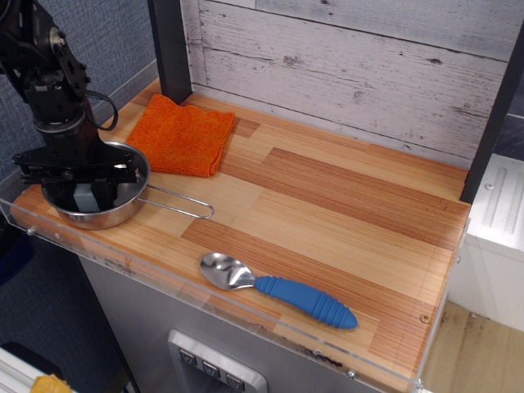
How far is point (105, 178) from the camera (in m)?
0.436
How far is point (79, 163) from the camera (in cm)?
42.4
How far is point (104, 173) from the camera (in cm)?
44.0
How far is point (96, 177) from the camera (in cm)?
44.2
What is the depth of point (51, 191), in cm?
44.3
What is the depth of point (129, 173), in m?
0.445
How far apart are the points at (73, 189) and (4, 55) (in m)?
0.176
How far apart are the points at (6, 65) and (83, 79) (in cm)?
5.8
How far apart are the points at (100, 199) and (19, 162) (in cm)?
7.4
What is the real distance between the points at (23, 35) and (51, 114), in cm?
8.2
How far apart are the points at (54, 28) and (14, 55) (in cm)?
3.9
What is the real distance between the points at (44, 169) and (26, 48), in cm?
14.7
